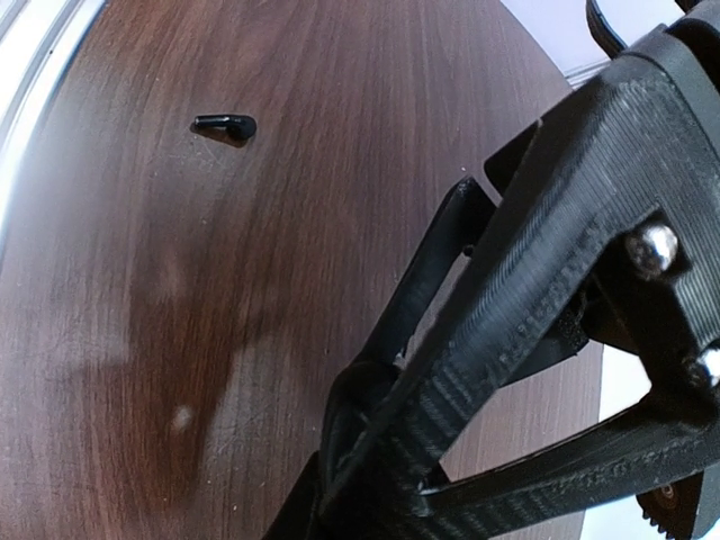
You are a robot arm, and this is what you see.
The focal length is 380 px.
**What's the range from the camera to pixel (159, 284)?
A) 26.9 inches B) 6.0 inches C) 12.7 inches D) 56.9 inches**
B)

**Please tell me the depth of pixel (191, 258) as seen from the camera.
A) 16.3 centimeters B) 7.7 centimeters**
A)

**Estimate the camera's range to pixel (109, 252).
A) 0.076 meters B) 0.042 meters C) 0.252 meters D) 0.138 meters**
D)

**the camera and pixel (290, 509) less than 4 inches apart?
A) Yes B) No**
A)

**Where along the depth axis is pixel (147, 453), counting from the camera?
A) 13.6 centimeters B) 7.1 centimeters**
A)

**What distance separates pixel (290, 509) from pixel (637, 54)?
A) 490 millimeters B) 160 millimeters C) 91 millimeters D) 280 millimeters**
C)

